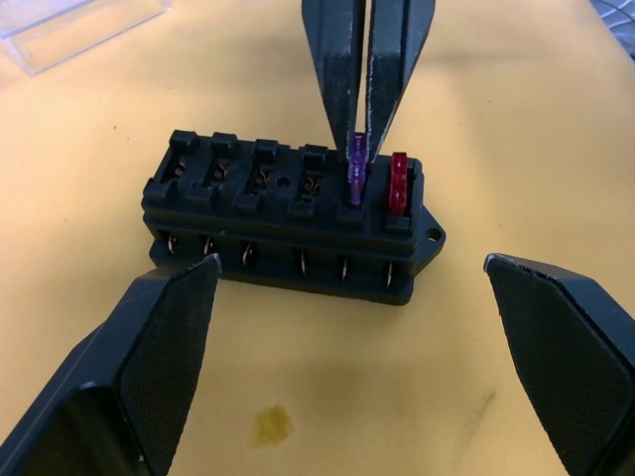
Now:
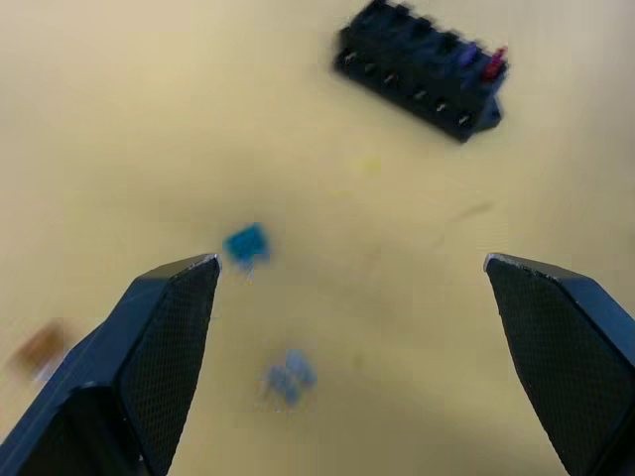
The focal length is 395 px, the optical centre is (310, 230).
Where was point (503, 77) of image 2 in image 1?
[419, 183]
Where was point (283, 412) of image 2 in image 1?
out of view
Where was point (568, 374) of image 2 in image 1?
on the gripper
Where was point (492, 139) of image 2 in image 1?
[442, 265]
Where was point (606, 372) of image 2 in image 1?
on the gripper
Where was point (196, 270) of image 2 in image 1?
on the gripper
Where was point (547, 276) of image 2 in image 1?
on the gripper
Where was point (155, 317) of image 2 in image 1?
on the gripper
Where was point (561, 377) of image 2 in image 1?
on the gripper
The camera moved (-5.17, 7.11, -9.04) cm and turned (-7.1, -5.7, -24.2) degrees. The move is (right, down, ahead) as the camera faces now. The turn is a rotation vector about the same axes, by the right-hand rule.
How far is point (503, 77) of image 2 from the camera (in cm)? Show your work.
Match in image 1: (419, 183)
Lens distortion: small
Without the rotation = (419, 183) rotated by (7.1, 5.7, 24.2) degrees = (484, 192)
Disparity in y = 192 - 77 = 115 px
Pixels from centre = 192 - 230 = -38 px
Depth = (focal length * move down - pixels from centre * move ahead) / disparity = (395 * 7.11 - (-38) * (-9.04)) / 115 = (2808.45 - 343.52) / 115 = 2464.93 / 115 = 21.4 cm
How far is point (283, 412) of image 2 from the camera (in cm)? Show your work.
Match in image 1: out of view, so can't triangulate
Estimated depth ~ 14.3 cm
